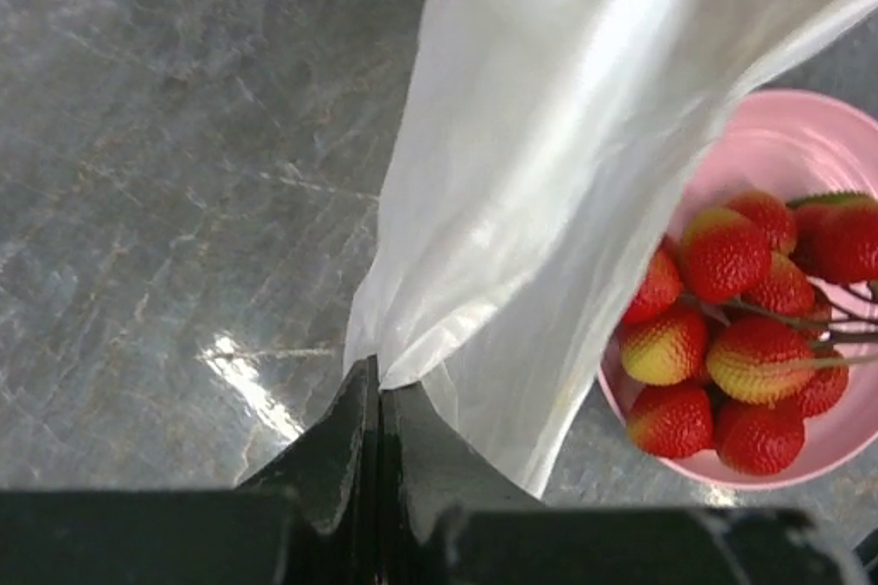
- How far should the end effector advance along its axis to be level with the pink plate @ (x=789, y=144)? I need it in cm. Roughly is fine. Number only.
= 19
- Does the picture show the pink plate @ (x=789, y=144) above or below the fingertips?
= above
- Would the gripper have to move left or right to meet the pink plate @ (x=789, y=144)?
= right
